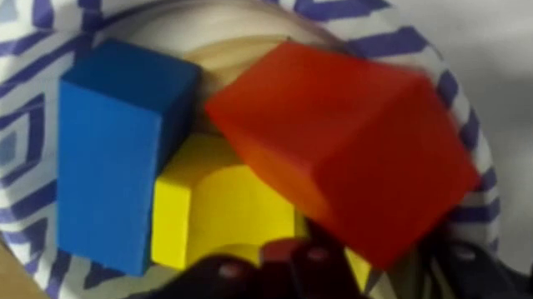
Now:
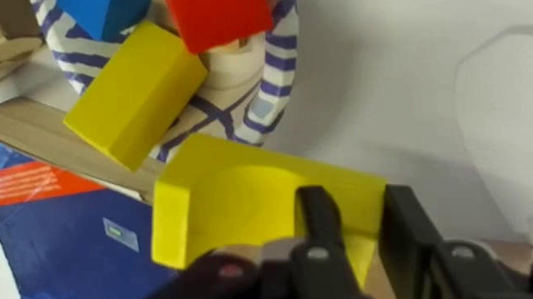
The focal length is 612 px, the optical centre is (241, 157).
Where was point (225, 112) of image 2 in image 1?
out of view
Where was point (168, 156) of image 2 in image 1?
out of view
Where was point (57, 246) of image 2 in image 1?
out of view
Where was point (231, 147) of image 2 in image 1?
out of view
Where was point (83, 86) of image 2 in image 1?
out of view
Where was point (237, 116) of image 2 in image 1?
out of view
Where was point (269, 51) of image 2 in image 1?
hidden
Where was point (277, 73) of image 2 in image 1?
out of view
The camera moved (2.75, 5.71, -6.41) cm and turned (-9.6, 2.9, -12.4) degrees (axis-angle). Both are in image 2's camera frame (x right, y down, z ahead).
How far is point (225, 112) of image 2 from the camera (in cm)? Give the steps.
Same point in image 1: out of view, so can't triangulate
Depth: about 27.7 cm
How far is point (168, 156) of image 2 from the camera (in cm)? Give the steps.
Same point in image 1: out of view, so can't triangulate
Depth: about 28.8 cm
